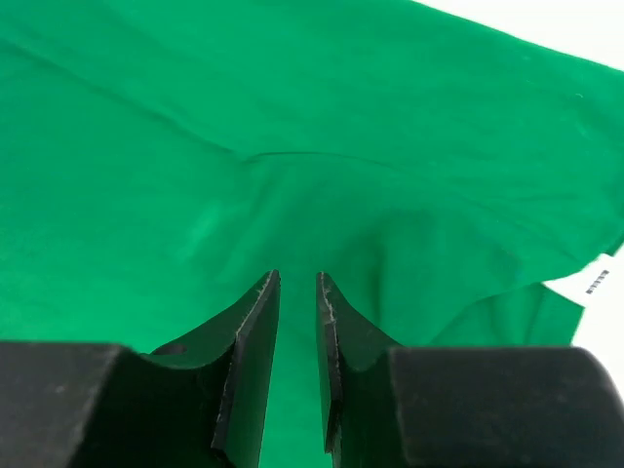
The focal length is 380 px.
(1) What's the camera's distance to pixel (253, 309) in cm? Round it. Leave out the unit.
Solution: 11
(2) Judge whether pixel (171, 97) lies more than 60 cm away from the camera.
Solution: no
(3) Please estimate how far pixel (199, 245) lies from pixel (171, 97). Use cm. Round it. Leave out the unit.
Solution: 10
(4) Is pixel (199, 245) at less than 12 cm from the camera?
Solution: no
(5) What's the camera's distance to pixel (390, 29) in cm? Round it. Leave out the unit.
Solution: 23
